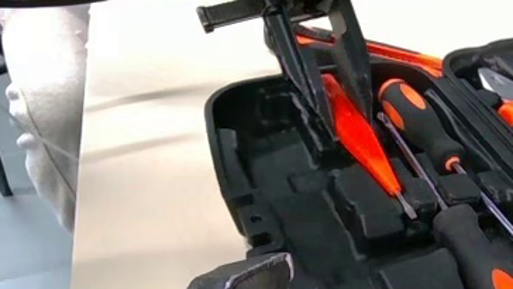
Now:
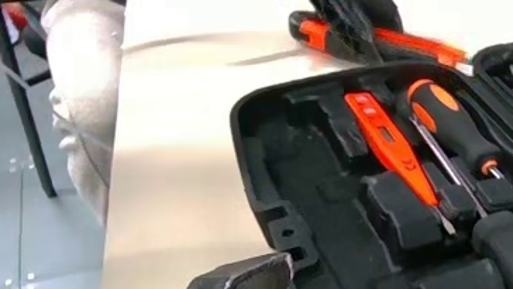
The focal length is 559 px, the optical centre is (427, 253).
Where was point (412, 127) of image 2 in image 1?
[380, 124]
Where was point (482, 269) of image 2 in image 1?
[439, 258]
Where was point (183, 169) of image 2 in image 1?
[157, 159]
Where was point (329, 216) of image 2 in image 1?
[297, 206]
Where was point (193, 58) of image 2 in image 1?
[169, 51]
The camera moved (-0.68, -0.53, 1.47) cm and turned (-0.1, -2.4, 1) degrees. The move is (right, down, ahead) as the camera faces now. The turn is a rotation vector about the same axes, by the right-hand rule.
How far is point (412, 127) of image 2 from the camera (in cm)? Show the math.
Match in image 1: (380, 124)
Lens distortion: small
Without the rotation = (380, 124) rotated by (0.1, 2.4, -1) degrees = (401, 124)
Shift in x = 401 - 412 = -11 px
Pixels from centre = 401 - 427 = -26 px
Depth = (focal length * move right - pixels from centre * move ahead) / shift = (559 * (-0.68) - (-26) * 1.47) / (-11) = (-380.12 - (-38.22)) / (-11) = -341.9 / (-11) = 31.1 cm
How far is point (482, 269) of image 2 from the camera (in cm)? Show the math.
Match in image 1: (439, 258)
Lens distortion: small
Without the rotation = (439, 258) rotated by (0.1, 2.4, -1) degrees = (463, 257)
Shift in x = 463 - 482 = -19 px
Pixels from centre = 463 - 427 = 36 px
Depth = (focal length * move right - pixels from centre * move ahead) / shift = (559 * (-0.68) - 36 * 1.47) / (-19) = (-380.12 - 52.92) / (-19) = -433.04 / (-19) = 22.8 cm
